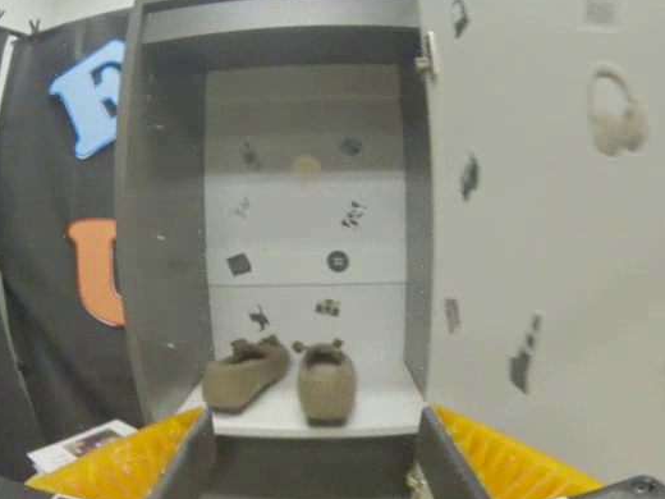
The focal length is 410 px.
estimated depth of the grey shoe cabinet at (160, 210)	54 centimeters
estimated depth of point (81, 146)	95 centimeters
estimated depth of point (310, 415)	48 centimeters
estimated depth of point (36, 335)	92 centimeters
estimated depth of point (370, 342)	73 centimeters
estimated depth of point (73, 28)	97 centimeters
